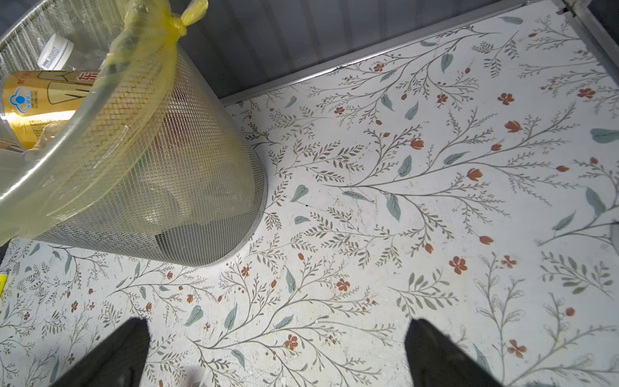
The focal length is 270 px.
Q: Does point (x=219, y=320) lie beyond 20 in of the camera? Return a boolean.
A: False
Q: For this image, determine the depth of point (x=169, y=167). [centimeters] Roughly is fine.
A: ~23 cm.
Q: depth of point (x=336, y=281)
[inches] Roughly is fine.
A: ~14 in.
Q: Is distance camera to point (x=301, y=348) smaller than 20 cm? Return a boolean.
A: False
